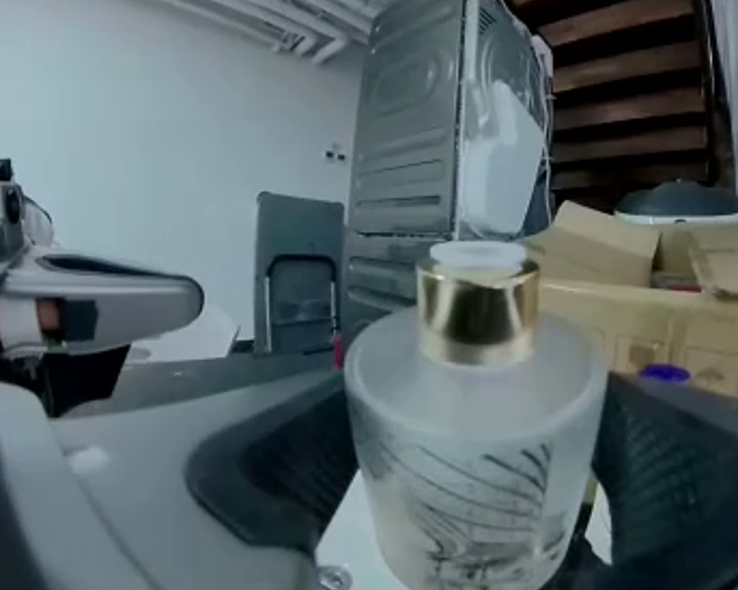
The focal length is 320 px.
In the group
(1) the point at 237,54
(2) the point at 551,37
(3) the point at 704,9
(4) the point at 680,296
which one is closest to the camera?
(4) the point at 680,296

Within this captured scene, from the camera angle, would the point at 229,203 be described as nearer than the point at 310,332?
Yes

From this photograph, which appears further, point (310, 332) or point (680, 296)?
point (310, 332)

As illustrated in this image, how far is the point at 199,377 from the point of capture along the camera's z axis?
0.672m

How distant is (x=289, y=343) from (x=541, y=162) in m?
2.008

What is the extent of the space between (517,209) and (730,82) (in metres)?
1.675

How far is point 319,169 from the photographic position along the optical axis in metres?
2.446

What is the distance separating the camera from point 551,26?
1.074 meters

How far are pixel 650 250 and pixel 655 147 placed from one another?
4.576 feet

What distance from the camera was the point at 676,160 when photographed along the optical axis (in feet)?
4.122

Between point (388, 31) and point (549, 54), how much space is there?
63.3 centimetres

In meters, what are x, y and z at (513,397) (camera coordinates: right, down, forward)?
(0.027, 0.021, 0.060)

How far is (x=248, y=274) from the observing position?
227.1 centimetres

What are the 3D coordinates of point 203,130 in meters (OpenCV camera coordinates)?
(-1.118, -0.970, 1.931)

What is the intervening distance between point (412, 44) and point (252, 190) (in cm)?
166.1

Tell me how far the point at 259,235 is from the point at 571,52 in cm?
214.8

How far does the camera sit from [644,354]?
8.27 inches

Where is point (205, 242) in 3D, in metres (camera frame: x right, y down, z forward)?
(-1.044, -0.292, 2.081)

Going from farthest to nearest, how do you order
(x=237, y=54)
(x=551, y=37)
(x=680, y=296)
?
(x=237, y=54)
(x=551, y=37)
(x=680, y=296)

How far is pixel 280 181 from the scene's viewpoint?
229.5cm

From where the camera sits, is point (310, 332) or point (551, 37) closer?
point (551, 37)

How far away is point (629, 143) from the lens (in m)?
1.334

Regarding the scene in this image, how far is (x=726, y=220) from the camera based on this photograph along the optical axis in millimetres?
589
